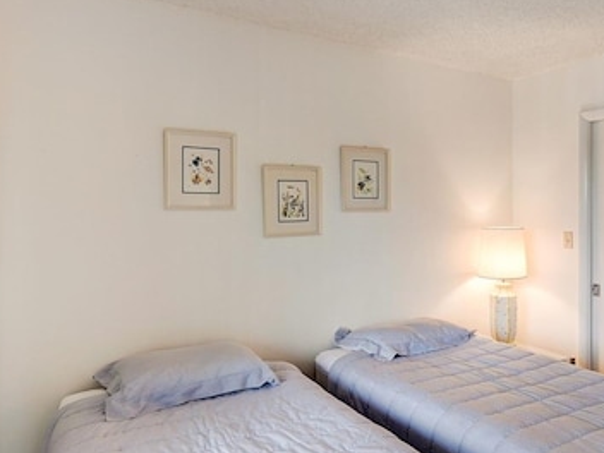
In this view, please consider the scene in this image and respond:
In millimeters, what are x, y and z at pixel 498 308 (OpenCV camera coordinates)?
(1359, 565, 3174)

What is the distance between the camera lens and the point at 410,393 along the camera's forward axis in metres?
2.08

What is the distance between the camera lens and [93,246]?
238 cm

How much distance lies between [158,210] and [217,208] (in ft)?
0.87

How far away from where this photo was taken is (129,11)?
7.97 ft

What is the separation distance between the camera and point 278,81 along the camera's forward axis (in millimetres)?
2725

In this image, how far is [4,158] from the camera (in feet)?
7.38

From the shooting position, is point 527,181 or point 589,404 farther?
point 527,181

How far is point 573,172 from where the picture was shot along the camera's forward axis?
2.99 m

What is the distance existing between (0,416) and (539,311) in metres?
3.06

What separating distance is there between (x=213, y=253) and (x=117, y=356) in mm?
614

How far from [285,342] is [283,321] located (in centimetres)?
11

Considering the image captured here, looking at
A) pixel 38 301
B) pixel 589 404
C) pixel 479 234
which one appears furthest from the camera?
pixel 479 234

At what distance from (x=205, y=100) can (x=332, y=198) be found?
858 mm

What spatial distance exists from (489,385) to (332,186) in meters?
1.40

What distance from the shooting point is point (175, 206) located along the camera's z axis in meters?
2.49

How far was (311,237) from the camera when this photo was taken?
2.81 m

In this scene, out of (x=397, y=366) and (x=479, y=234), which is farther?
(x=479, y=234)

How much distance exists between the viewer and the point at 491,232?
10.4 feet

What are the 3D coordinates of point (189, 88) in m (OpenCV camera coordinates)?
(-0.52, -0.68, 2.53)

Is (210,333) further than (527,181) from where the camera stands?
No

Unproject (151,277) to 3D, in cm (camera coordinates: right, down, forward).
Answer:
(-67, 24, 247)

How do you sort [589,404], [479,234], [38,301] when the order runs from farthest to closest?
[479,234] > [38,301] > [589,404]
